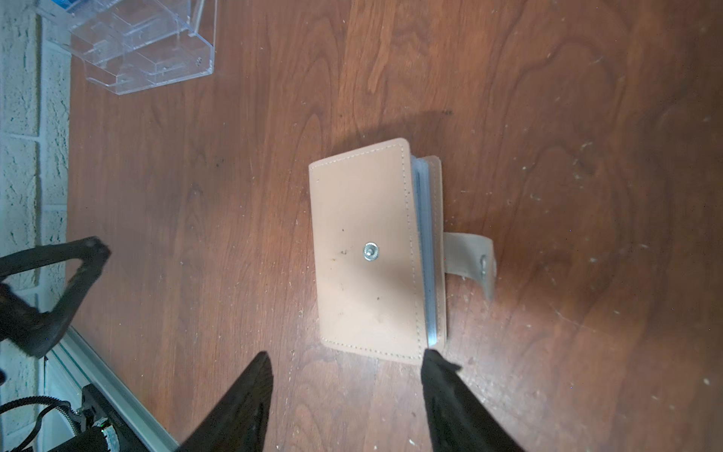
Relative to the camera, the table @ column 196, row 235 sits at a depth of 258 millimetres.
The estimated distance from point column 91, row 202 to the table @ column 196, row 235 is 266 millimetres.
Between point column 247, row 390 and the card holder @ column 364, row 219, the distance is 83 millimetres.
From the camera, point column 188, row 196 is more distant than the card holder @ column 364, row 219 by 133 millimetres.
